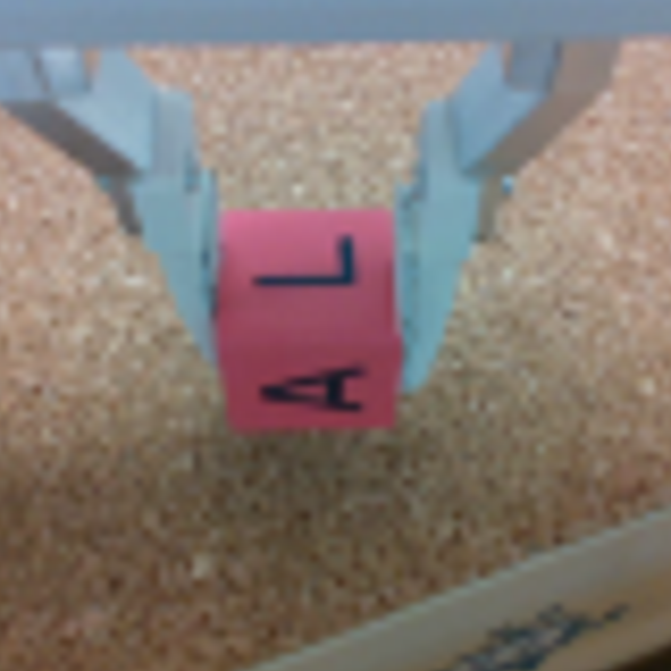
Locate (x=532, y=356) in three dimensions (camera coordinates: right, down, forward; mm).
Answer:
(51, 5, 228)

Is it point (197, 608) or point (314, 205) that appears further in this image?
point (314, 205)

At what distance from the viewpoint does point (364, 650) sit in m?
0.200

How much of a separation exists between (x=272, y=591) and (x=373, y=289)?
0.071 m

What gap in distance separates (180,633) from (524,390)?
0.100 metres

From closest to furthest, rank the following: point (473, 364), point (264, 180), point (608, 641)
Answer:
point (473, 364)
point (264, 180)
point (608, 641)

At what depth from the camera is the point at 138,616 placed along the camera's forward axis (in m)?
0.190

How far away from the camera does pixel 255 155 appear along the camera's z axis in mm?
268

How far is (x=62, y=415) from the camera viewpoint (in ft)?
0.710

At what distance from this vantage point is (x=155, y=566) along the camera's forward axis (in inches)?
7.71

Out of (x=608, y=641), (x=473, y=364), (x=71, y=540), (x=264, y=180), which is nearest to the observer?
(x=71, y=540)

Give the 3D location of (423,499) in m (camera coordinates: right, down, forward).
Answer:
(0.020, 0.038, 0.205)

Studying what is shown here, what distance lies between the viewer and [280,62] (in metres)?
0.293

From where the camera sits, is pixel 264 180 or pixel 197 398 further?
pixel 264 180

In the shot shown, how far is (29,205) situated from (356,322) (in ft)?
0.428

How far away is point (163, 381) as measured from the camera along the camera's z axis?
22.2 centimetres

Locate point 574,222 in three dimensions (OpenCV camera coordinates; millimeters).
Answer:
(69, -33, 254)

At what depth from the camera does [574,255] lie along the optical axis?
247mm

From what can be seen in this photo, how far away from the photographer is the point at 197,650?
18.6cm

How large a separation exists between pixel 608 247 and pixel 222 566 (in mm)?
138

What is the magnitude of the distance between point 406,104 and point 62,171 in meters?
0.108

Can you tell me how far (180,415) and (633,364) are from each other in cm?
11.5
